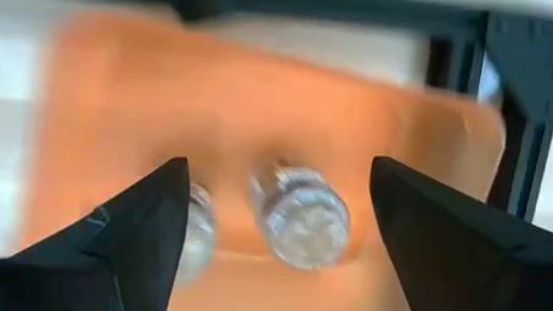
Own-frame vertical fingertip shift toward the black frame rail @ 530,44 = up
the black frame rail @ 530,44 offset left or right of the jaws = right: 14 cm
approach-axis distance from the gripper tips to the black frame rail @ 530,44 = 11 cm
